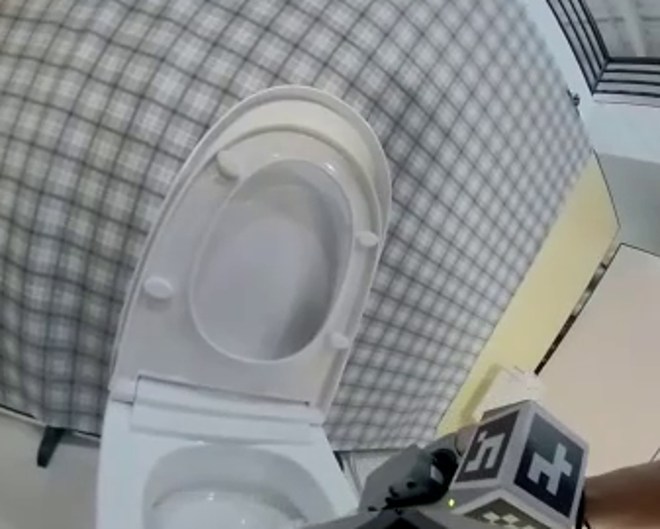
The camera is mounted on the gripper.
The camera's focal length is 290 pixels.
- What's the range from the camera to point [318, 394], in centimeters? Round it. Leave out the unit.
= 52
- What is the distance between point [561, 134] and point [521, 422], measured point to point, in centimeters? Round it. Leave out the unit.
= 133
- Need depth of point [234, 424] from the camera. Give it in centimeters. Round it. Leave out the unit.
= 42
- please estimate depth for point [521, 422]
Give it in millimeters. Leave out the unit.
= 133
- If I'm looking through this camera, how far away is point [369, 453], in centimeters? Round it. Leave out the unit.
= 110
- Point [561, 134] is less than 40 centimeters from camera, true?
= No
